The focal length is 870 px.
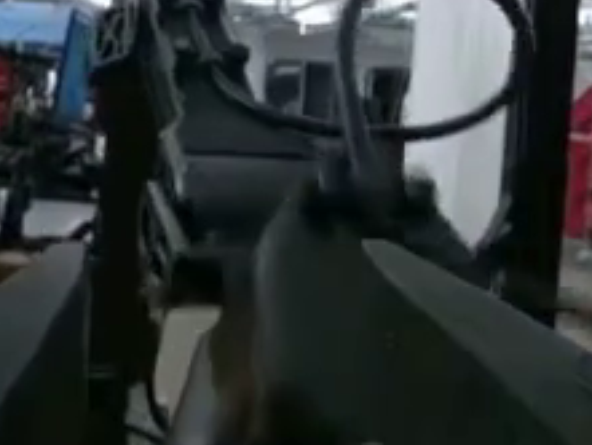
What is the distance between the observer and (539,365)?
78 millimetres

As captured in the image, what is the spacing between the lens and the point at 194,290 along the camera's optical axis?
290 mm

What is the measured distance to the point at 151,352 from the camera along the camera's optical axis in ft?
2.313

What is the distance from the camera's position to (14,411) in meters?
0.066

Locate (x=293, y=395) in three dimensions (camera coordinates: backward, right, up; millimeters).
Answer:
(-221, -2, -42)

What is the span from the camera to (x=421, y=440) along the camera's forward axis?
0.301ft

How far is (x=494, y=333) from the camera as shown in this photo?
0.278 ft

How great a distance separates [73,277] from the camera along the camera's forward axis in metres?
0.091

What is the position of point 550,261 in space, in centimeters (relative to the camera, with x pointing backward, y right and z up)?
(-77.9, 20.9, -3.0)

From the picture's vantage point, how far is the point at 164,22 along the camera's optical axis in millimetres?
444

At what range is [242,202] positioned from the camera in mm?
322
